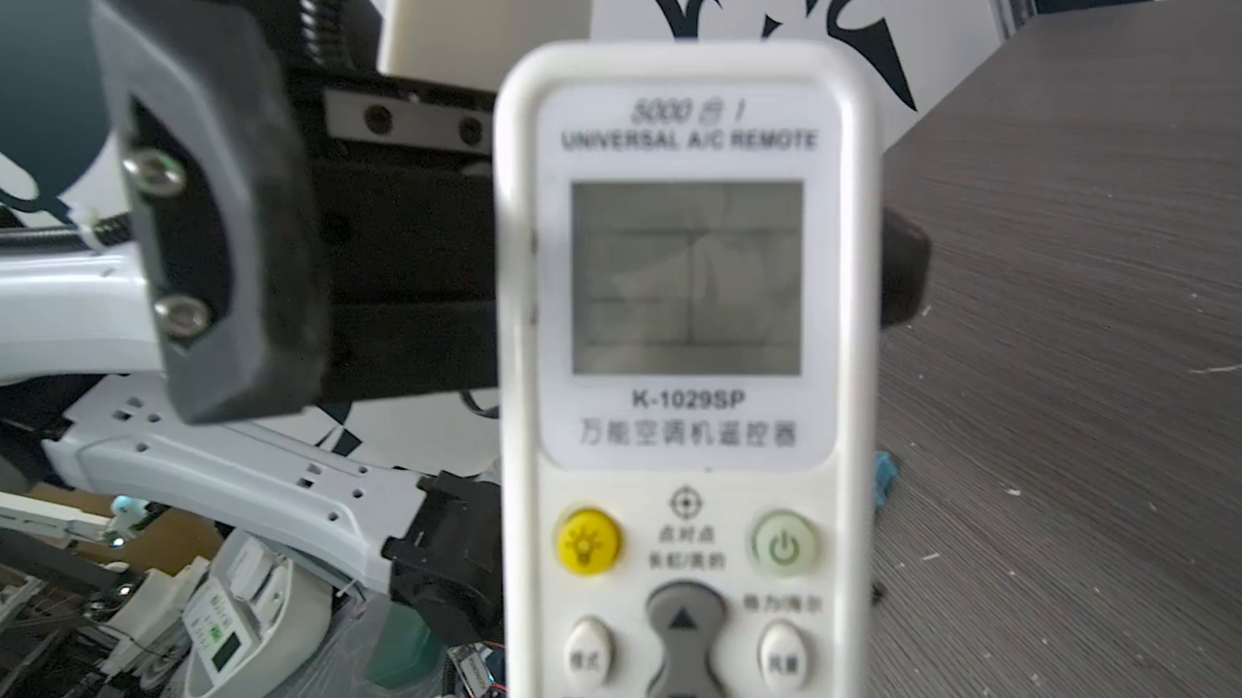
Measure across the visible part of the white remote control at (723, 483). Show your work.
True size ≈ 4.7 cm
Edges: (503, 485), (872, 482)
Apparent size = √((872 − 503)² + (485 − 482)²) = 369 px
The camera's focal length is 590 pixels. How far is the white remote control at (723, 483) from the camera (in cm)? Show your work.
Depth = focal length × true size / apparent size = 590 × 4.7 / 369 = 7.5 cm
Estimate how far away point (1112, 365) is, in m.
0.345
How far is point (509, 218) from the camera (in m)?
0.073
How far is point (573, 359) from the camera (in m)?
0.074
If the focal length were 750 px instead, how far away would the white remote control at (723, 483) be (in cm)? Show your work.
Depth = focal length × true size / apparent size = 750 × 4.7 / 369 = 9.6 cm
